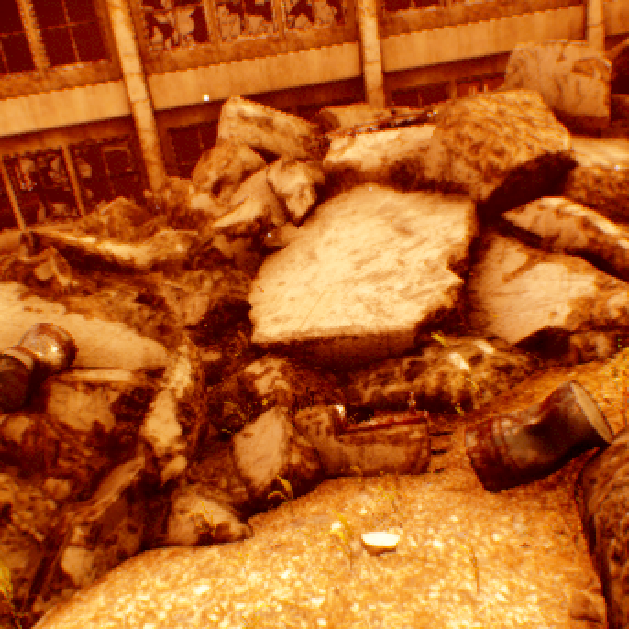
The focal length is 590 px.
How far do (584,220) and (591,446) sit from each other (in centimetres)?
305

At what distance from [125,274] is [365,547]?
5.21 m

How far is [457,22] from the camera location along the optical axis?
43.4ft

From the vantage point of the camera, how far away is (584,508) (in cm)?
381

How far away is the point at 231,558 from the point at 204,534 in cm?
44

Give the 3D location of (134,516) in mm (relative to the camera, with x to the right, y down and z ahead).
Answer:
(-1480, 1666, 4680)

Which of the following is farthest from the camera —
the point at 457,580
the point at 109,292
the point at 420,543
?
the point at 109,292

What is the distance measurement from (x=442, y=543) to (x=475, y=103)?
6005mm

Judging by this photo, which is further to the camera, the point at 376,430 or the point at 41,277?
the point at 41,277

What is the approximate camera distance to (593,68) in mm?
8968

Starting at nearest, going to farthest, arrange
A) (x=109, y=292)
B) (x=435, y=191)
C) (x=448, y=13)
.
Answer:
(x=109, y=292) < (x=435, y=191) < (x=448, y=13)

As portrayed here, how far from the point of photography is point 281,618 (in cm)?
331

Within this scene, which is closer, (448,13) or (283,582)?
(283,582)

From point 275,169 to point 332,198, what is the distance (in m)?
1.28

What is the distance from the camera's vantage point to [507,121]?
7.78 m

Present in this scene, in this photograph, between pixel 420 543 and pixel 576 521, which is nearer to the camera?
pixel 576 521

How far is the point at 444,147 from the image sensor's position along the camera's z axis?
25.9ft

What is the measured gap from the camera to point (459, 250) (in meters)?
6.67

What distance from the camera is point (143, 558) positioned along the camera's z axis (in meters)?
4.31

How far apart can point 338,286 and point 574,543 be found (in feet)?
12.6

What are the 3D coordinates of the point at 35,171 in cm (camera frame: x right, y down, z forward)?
(-1035, -523, 2185)

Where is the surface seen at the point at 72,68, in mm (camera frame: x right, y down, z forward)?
(-5053, -5069, 12433)

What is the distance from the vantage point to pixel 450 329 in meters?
6.13
